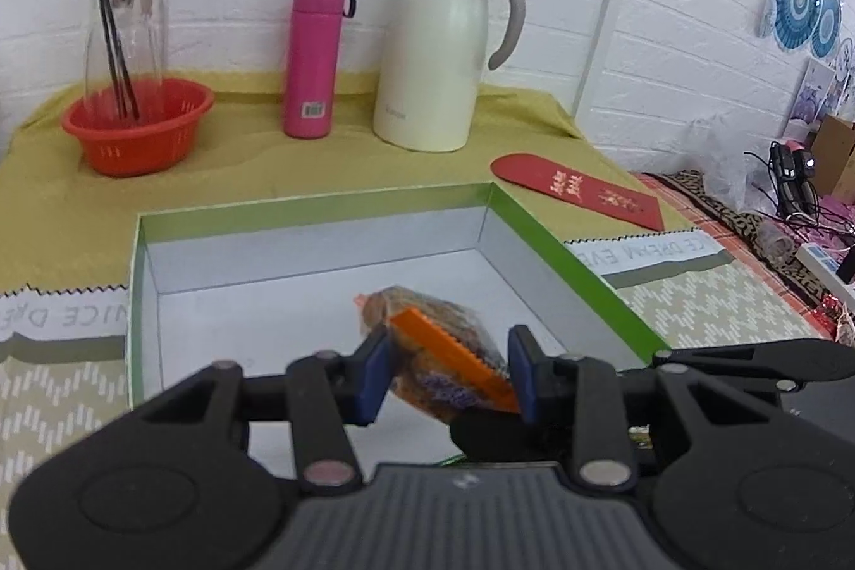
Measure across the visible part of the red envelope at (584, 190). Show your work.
Physical span ≈ 23.1 cm
Endpoints: (494, 160), (662, 216)
Span in pixels = √((662 - 494)² + (216 - 160)²) = 177 px
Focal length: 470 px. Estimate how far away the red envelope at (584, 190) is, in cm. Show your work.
Depth = focal length × physical span / span in pixels = 470 × 23.1 / 177 = 61.3 cm
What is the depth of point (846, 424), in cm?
9.9
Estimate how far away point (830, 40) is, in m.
1.077
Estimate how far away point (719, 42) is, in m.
0.883
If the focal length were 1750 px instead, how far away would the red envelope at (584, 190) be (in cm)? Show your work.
Depth = focal length × physical span / span in pixels = 1750 × 23.1 / 177 = 228.4 cm
